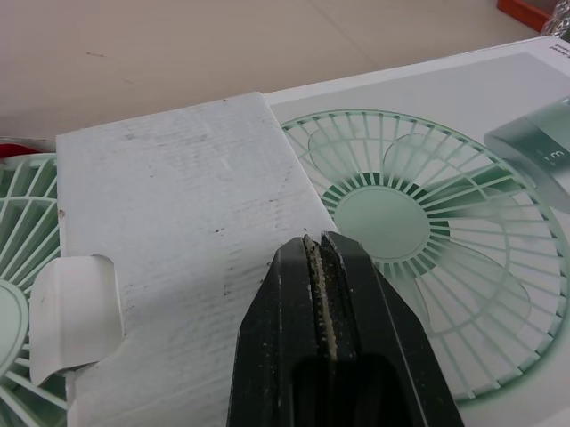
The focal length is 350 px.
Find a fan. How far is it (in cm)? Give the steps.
Position in the image: (461, 236)
Opposite edges: (369, 110), (542, 361)
Apparent span = √((542 − 369)² + (361 − 110)²) = 305 px
Actual span ≈ 10.2 cm
Depth = focal length × actual span / apparent span = 350 × 10.2 / 305 = 11.7 cm
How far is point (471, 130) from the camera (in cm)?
13.7
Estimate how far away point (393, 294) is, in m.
0.073
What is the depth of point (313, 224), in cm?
10.3
